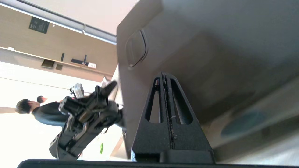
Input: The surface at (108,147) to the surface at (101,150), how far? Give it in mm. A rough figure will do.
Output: Taking depth into account, the surface at (108,147) and the surface at (101,150) are 94 millimeters apart.
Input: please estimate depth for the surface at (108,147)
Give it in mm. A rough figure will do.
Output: The distance from the camera to the surface at (108,147) is 869 millimeters.
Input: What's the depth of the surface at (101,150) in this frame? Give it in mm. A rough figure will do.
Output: The surface at (101,150) lies at roughly 927 millimeters from the camera.
